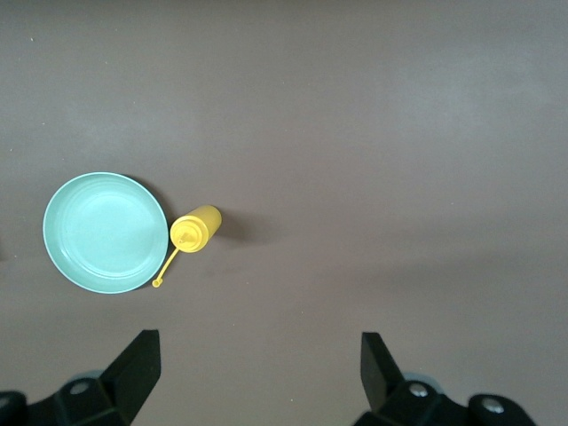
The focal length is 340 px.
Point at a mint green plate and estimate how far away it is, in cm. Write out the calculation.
Position in the image: (105, 226)
Edge pixels: (106, 172), (106, 293)
Span in the image = 293 - 172 = 121 px
Actual span ≈ 19.7 cm
Depth = focal length * actual span / span in the image = 340 * 19.7 / 121 = 55.4 cm
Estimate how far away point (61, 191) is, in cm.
53.5
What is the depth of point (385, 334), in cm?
60.5
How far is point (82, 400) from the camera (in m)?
0.099
